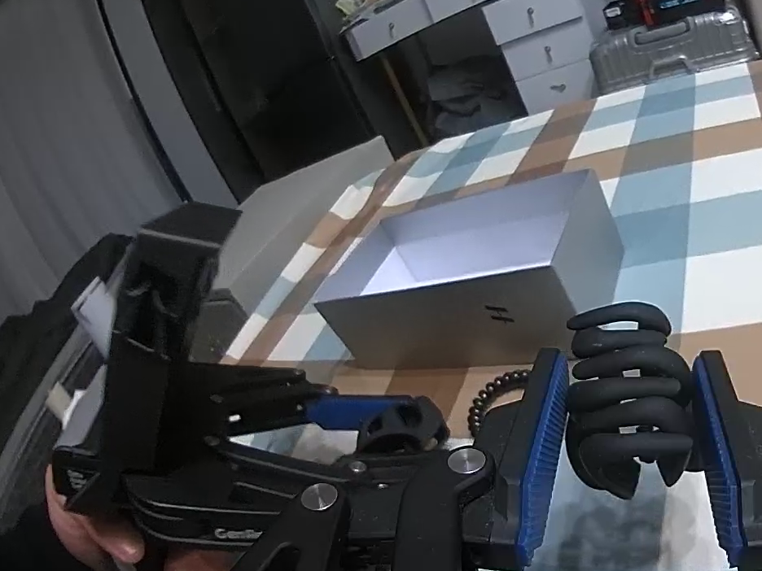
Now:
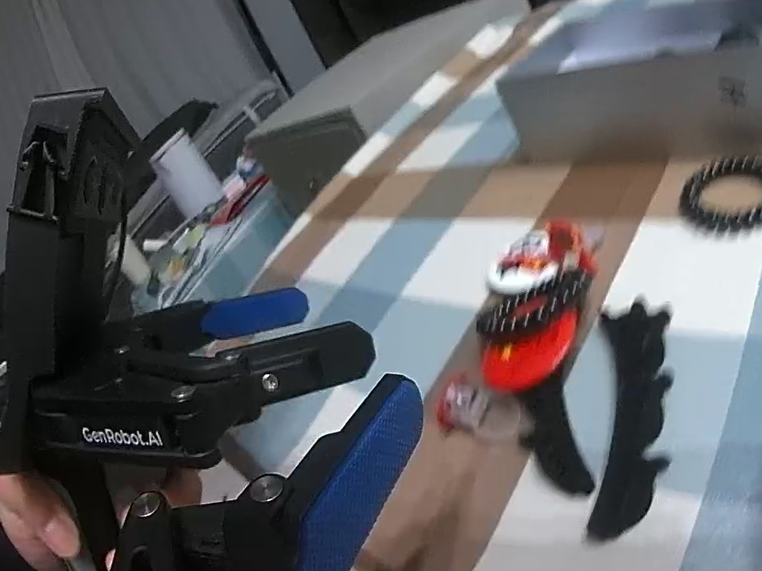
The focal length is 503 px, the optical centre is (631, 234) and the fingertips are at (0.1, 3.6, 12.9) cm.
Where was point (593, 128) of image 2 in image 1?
[400, 341]
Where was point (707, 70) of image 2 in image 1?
[474, 295]
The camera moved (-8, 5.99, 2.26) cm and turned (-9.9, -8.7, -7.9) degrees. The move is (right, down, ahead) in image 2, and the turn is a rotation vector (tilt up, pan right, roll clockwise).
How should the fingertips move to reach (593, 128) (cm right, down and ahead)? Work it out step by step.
Same point in image 1: (400, 341)
Lens distortion: too large to triangulate
Depth ≈ 28.5 cm
Right of the camera = (x - centre x) * depth / focal length = (593 - 631) * 28.5 / 503 = -2.2 cm
Down from the camera = (y - centre y) * depth / focal length = (128 - 234) * 28.5 / 503 = -6.0 cm
Offset = (right, down, depth) - fingertips = (-2.2, -6.0, 28.5) - (0.1, 3.6, 12.9) = (-2.3, -9.6, 15.6) cm
Between the fingers? no
